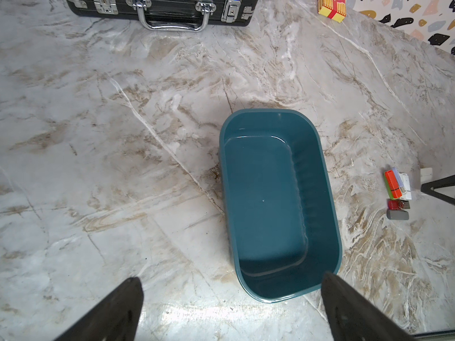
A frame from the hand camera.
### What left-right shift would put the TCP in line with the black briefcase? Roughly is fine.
Left by 12 cm.

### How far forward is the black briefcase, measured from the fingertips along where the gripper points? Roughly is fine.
32 cm.

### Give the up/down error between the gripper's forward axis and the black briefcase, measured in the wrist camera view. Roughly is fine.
Up by 17 cm.

